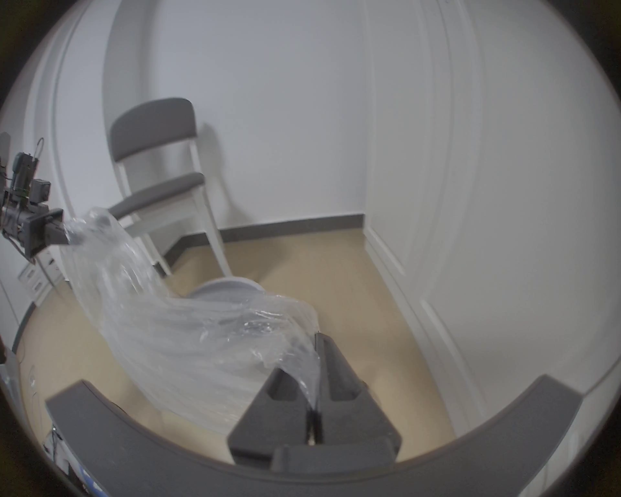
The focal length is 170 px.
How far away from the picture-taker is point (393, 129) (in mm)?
372

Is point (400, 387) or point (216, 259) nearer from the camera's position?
point (400, 387)

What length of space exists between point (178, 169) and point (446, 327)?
3.983ft

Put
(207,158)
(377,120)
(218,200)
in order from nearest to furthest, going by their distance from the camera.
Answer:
(377,120)
(207,158)
(218,200)

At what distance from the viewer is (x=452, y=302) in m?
0.263

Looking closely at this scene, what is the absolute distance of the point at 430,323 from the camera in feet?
1.060

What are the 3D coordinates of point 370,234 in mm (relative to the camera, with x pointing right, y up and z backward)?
(251, 60, -670)

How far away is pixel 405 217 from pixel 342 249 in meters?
0.430

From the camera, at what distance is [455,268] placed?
0.255 meters

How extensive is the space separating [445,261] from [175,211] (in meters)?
0.649

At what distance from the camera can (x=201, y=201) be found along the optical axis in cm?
39.3

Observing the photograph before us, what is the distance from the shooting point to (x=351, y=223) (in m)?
0.959

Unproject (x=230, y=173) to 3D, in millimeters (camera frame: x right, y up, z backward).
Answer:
(-401, 378, -746)

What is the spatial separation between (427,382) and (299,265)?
2.050ft

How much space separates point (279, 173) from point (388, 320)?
778mm

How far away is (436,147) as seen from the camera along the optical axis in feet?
0.811

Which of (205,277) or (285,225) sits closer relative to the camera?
(205,277)

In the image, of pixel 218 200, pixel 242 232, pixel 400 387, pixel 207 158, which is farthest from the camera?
pixel 242 232

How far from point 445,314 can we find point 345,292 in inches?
13.88

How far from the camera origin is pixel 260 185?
79.8cm

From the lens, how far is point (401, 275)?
18.14 inches

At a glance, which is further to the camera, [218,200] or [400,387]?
[218,200]

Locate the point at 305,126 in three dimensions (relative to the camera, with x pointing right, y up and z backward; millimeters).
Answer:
(-19, 565, -663)
